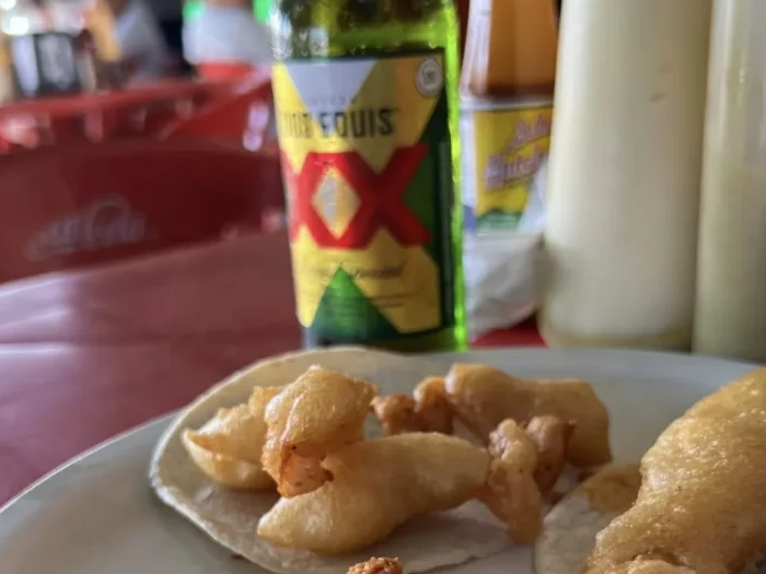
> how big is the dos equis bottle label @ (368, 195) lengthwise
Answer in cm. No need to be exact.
roughly 8 centimetres
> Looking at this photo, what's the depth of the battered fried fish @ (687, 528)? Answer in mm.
roughly 345 millimetres
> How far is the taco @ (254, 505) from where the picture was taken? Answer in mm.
roughly 394 millimetres
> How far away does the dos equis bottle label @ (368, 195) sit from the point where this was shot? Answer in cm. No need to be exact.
roughly 44 centimetres
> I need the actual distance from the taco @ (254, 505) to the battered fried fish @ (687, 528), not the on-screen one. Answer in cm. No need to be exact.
roughly 11 centimetres
